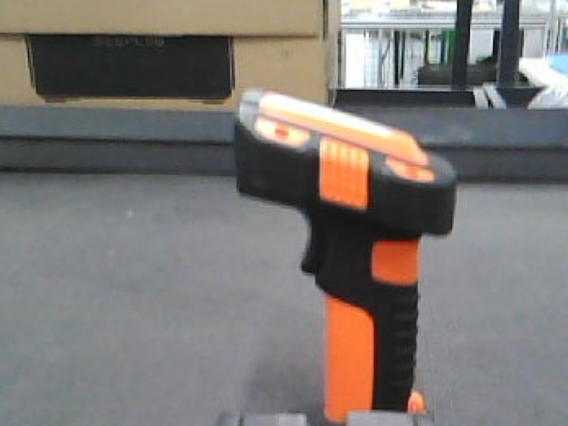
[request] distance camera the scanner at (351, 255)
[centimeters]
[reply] 37
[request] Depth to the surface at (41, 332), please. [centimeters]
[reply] 58
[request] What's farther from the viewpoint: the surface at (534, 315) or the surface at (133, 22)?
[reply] surface at (133, 22)
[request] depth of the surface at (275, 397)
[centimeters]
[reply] 48
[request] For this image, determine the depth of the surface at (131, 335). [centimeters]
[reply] 57
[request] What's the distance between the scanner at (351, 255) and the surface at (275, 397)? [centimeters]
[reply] 15
